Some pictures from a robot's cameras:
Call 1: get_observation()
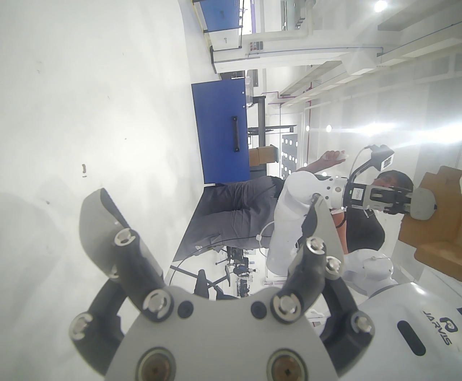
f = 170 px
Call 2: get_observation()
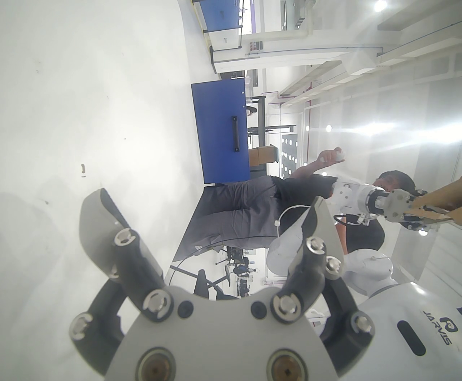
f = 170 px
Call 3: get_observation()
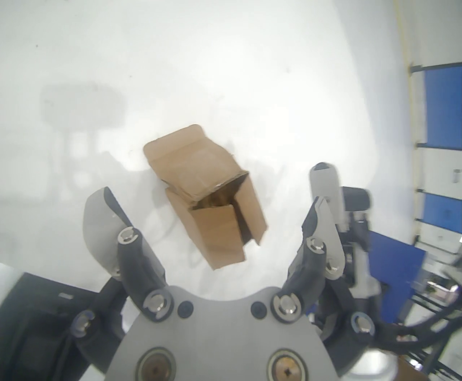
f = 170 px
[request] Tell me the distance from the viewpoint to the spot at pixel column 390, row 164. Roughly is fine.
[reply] The spot at pixel column 390, row 164 sits about 227 centimetres away.
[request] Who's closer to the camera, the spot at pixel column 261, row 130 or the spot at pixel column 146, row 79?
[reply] It's the spot at pixel column 146, row 79.
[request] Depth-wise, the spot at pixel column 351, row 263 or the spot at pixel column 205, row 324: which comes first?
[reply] The spot at pixel column 205, row 324, it seems.
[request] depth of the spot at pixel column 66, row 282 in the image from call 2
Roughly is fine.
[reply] Roughly 12 centimetres from the viewpoint.
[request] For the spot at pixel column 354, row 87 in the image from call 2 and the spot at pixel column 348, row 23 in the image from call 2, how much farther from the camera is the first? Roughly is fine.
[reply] by 83 centimetres
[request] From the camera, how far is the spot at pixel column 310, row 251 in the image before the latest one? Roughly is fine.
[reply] The spot at pixel column 310, row 251 in the image before the latest one sits about 8 centimetres away.
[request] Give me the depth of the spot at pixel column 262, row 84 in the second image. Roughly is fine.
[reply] It's 660 centimetres away.
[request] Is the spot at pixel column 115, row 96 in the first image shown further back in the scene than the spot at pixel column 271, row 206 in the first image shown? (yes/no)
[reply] No.
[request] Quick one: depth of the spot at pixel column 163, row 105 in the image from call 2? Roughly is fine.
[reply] Roughly 34 centimetres.
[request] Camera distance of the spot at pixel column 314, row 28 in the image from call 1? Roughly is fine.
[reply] That's 465 centimetres.
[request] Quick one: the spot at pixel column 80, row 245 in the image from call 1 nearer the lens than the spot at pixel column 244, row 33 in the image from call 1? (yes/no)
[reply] Yes.
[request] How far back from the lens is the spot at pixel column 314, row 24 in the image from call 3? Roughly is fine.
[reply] 27 centimetres.
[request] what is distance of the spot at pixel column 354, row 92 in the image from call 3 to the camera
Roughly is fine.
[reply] Roughly 38 centimetres from the viewpoint.
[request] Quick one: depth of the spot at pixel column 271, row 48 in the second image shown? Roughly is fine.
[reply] Roughly 483 centimetres.
